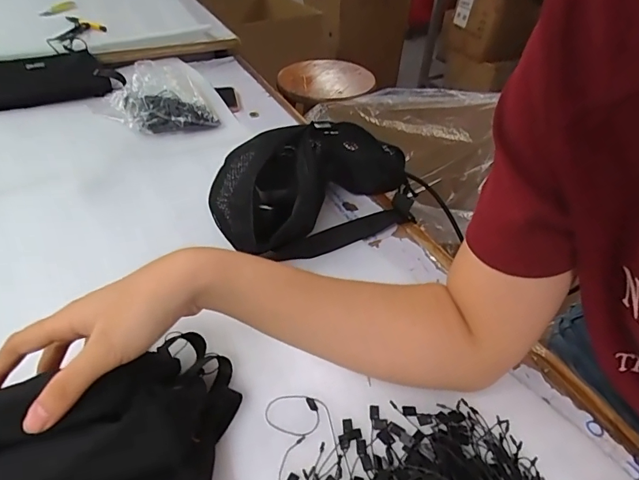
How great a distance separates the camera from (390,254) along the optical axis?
0.478 metres

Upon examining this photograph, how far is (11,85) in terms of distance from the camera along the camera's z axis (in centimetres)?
66.5

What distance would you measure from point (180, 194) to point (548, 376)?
17.69 inches

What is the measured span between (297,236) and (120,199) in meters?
0.234

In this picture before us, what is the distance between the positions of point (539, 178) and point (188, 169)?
432 mm

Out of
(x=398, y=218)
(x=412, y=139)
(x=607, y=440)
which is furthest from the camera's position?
(x=412, y=139)

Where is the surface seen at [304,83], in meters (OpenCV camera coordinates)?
(-0.041, -0.432, 1.193)

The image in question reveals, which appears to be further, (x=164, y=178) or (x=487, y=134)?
(x=487, y=134)

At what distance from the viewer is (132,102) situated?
60.3cm

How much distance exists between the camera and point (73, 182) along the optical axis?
507 mm

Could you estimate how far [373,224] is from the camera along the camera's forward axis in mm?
495

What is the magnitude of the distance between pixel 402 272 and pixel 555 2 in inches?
11.33

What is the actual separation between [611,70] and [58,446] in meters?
0.350

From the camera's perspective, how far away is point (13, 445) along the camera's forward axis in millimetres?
240

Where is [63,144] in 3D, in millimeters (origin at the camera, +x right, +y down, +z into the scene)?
(-338, -126, 570)

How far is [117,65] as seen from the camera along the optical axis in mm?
760

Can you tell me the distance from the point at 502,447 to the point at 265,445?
6.76 inches

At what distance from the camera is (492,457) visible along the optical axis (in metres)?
0.307

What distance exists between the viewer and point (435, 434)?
31.4 cm

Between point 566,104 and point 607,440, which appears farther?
point 607,440

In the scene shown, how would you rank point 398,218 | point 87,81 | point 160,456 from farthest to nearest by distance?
point 87,81
point 398,218
point 160,456

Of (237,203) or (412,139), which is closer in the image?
(237,203)

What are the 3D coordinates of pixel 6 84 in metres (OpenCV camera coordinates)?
(-0.481, -0.238, 0.661)
